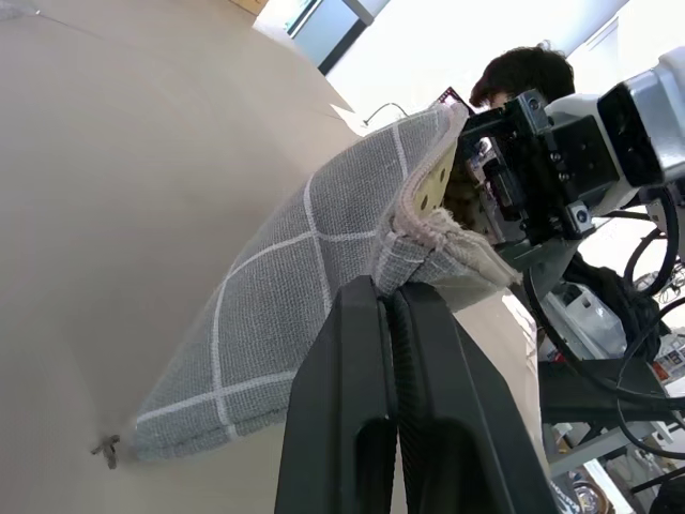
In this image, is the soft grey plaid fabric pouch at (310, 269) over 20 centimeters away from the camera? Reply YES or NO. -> NO.
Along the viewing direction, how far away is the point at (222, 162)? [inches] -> Roughly 9.9 inches.
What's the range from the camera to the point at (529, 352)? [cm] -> Roughly 41.9 centimeters.
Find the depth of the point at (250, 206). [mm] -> Roughly 242 millimeters.
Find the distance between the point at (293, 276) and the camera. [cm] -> Roughly 12.5 centimeters.
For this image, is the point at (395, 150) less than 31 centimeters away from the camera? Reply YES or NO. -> YES.
